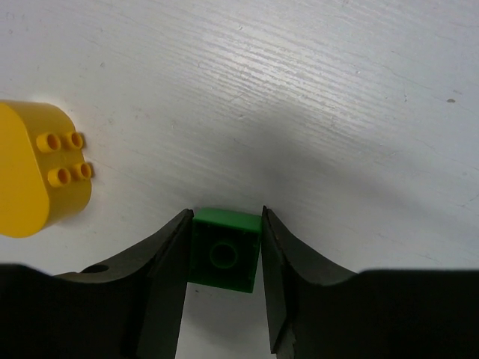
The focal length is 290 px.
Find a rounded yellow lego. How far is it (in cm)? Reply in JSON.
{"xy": [46, 173], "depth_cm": 12.7}
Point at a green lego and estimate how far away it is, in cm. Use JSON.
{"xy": [227, 235], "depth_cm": 13.7}
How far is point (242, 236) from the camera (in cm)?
13.7
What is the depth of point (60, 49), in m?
0.144
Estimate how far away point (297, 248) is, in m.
0.095
